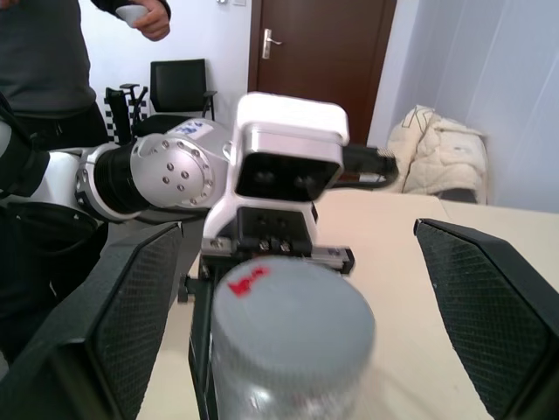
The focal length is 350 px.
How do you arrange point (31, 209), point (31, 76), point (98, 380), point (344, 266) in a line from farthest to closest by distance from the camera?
1. point (31, 76)
2. point (31, 209)
3. point (344, 266)
4. point (98, 380)

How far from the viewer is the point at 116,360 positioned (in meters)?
0.06

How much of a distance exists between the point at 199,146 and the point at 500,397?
0.21 metres

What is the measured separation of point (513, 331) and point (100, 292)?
0.08 m

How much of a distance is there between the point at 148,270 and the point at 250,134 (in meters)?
0.07

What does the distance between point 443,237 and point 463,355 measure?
28 millimetres

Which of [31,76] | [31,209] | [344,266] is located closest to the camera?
[344,266]

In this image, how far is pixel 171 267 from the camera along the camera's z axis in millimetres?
89

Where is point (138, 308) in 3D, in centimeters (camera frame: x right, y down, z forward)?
(-2.8, 2.1, 6.8)

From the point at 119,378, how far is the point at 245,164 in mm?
91

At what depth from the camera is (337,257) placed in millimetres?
163

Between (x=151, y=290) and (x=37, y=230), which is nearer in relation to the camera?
(x=151, y=290)

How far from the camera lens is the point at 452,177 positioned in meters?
0.95

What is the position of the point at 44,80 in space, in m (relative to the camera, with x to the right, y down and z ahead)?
(-0.596, -0.321, 0.879)

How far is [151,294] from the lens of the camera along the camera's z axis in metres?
0.07

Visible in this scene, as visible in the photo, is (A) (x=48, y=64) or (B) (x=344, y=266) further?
(A) (x=48, y=64)

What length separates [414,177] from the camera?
3.437 ft

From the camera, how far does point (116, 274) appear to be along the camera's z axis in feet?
0.22

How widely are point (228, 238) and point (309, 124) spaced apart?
0.214 ft

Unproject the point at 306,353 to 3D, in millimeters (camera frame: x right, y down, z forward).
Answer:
(7, 35, 80)

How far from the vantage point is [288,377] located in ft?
0.25

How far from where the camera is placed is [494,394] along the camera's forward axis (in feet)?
0.22
